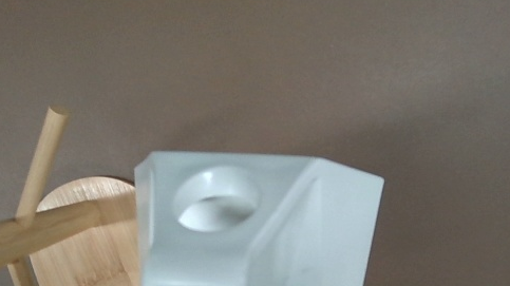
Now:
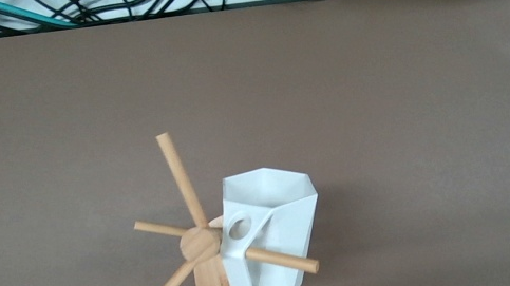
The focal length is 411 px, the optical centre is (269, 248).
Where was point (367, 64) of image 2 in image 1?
out of view
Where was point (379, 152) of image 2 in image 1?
[279, 40]
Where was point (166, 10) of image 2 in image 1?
out of view
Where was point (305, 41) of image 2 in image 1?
out of view
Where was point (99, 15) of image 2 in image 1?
out of view
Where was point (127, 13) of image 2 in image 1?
out of view
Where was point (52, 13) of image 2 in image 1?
out of view
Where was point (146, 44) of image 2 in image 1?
out of view
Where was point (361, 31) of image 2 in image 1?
out of view
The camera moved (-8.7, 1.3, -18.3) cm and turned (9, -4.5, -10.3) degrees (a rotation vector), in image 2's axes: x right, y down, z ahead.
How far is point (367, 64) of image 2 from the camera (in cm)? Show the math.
Same point in image 1: out of view, so can't triangulate
Depth by eye ≈ 56.3 cm
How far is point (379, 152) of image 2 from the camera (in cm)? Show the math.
Same point in image 1: (279, 40)
Lens distortion: small
With the camera's turn undone = (279, 40) rotated by (-9, 4.5, 10.3) degrees = (339, 122)
Parallax in x = 339 - 379 = -40 px
Pixels from centre = 339 - 269 = 70 px
Depth = (focal length · move right - pixels from centre · move ahead) / parallax = (411 · (-8.7) - 70 · (-18.3)) / (-40) = (-3575.7 - (-1281)) / (-40) = -2294.7 / (-40) = 57.4 cm
